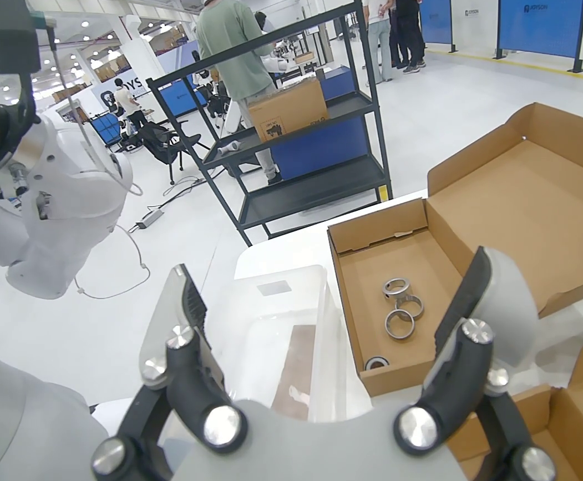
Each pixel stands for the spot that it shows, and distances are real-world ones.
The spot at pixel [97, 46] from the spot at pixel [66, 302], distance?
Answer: Best guess: 648.0 centimetres.
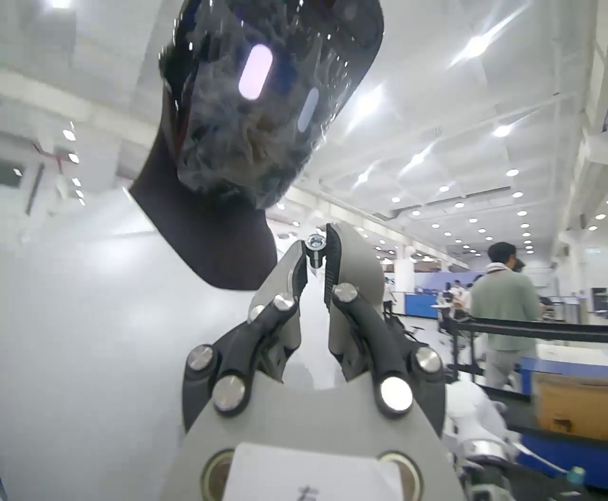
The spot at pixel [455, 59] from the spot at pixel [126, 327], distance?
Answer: Best guess: 401.0 centimetres.
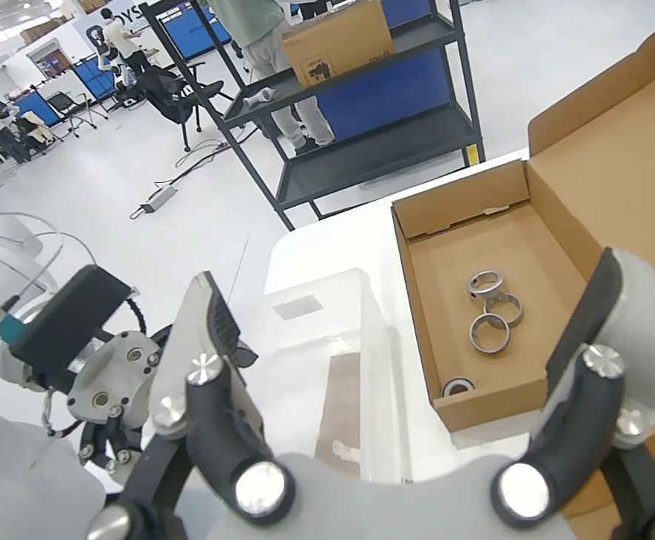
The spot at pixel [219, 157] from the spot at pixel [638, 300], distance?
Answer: Best guess: 368.5 centimetres.
